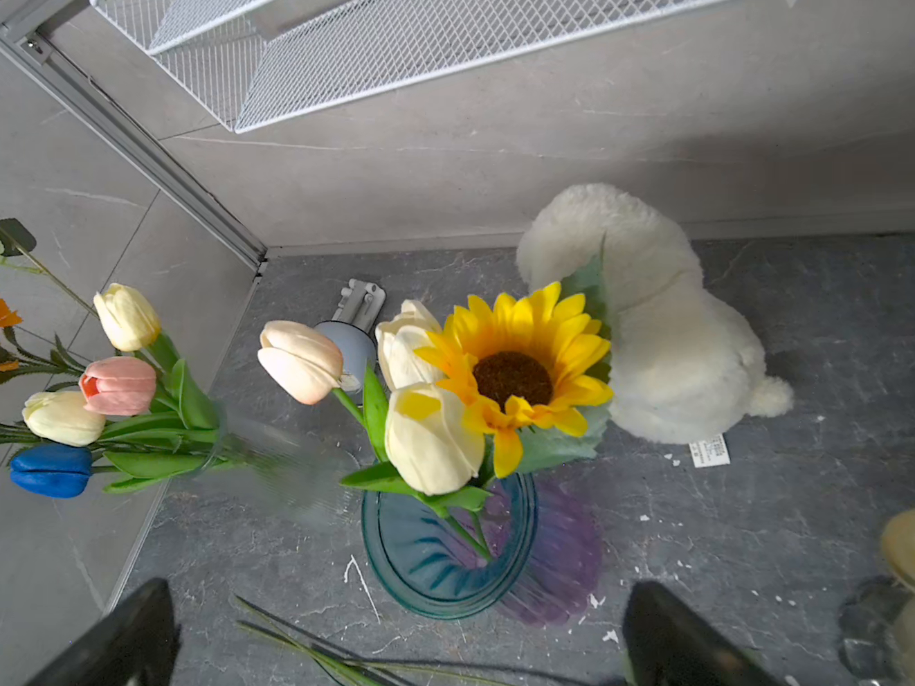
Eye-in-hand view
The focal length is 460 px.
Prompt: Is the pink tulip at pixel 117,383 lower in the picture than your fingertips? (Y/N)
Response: N.

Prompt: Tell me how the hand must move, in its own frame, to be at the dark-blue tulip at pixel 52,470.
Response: Left 22.4 centimetres, down 11.2 centimetres, forward 16.0 centimetres.

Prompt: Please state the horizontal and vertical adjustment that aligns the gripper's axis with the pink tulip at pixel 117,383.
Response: Left 17.9 centimetres, down 6.3 centimetres.

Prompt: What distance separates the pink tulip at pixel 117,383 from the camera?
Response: 28.1 centimetres.

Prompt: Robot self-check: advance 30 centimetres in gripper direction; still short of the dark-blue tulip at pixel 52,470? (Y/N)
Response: N.

